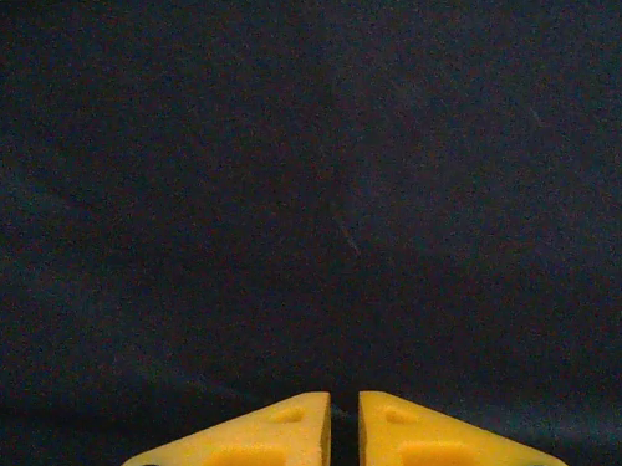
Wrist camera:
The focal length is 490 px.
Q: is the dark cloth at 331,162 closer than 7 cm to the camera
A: no
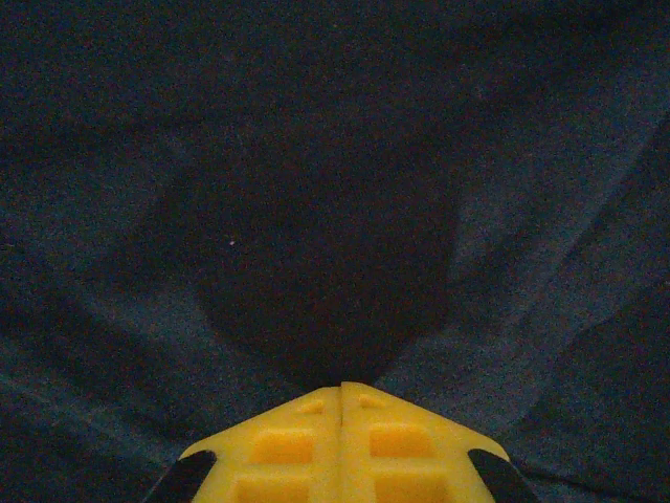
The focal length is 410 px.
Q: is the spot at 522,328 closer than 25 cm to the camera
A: yes
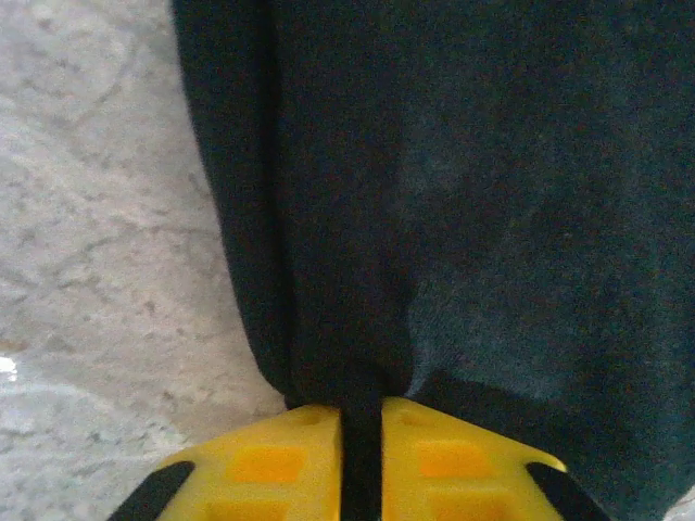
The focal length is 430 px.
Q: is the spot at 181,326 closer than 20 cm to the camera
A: yes
